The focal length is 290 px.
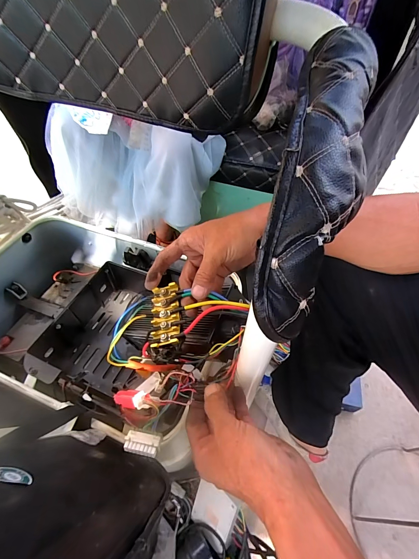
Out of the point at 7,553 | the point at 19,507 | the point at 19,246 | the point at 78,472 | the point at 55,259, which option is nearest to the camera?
the point at 7,553

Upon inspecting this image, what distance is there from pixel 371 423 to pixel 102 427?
82.9 cm

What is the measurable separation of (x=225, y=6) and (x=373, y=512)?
102.8 cm

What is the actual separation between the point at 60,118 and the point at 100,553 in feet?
2.125

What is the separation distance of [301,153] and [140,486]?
1.097 feet

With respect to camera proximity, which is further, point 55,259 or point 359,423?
point 359,423

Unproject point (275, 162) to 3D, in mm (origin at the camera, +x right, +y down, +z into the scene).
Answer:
(144, -255, 624)

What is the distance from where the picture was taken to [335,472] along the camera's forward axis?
77.5cm

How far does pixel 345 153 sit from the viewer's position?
19.2 centimetres

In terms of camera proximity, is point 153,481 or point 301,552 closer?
point 301,552

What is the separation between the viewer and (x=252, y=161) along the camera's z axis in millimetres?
636

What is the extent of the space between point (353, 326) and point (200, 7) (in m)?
0.419

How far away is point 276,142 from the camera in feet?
2.074

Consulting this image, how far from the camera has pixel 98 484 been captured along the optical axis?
258 mm

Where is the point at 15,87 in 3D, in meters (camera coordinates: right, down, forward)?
(-0.261, -0.258, 0.384)

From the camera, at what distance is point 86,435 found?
332mm

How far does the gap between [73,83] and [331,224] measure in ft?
1.245

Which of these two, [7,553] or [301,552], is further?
[301,552]

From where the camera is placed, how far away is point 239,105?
0.296m

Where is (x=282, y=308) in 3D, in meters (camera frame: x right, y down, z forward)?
(0.052, 0.021, 0.204)

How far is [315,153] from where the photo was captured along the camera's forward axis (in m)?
0.184

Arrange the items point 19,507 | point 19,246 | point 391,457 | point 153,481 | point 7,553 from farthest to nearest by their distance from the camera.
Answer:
point 391,457 > point 19,246 > point 153,481 > point 19,507 > point 7,553

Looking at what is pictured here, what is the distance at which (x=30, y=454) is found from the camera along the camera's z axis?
255 mm
